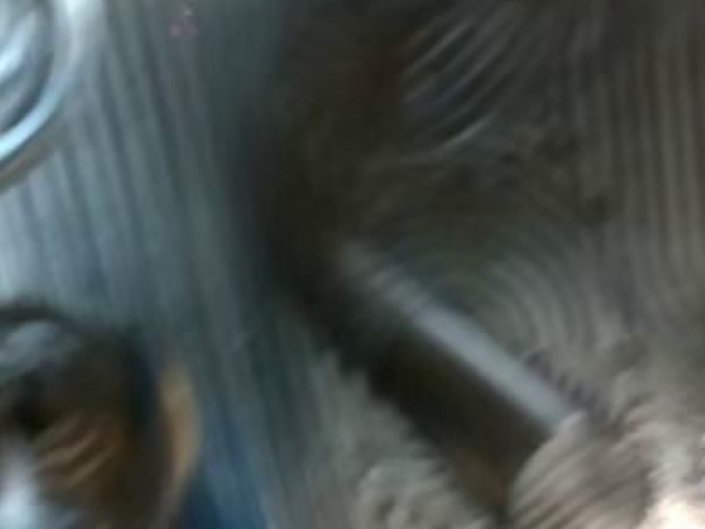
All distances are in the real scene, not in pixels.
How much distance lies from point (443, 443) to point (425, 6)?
0.054 meters

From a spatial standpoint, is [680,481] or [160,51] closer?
[160,51]

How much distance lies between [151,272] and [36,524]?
3.8 centimetres

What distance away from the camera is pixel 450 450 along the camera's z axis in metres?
0.129

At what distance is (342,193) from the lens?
5.58 inches

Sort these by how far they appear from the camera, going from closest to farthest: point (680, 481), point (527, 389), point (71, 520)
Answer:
point (527, 389) < point (71, 520) < point (680, 481)

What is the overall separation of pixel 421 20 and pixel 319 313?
0.129ft

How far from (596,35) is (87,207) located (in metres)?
0.069

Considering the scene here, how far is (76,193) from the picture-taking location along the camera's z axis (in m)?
0.132

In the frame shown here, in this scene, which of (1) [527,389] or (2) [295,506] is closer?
(1) [527,389]

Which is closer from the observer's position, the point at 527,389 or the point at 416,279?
the point at 527,389

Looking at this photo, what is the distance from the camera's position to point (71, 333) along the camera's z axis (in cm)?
13.7

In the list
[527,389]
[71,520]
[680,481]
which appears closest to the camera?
[527,389]

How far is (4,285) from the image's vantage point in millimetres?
132

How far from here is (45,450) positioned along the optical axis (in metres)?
0.144

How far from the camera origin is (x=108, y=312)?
13.7cm

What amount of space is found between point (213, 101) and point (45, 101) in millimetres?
20

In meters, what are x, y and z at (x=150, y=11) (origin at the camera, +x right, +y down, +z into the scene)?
(-0.024, -0.030, 0.130)

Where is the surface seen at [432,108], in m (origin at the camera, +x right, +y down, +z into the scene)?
(0.010, -0.020, 0.143)

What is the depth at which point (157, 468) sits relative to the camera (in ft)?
0.472

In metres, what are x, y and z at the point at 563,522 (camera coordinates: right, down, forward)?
(0.022, 0.026, 0.112)

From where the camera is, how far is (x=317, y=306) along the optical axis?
0.473ft
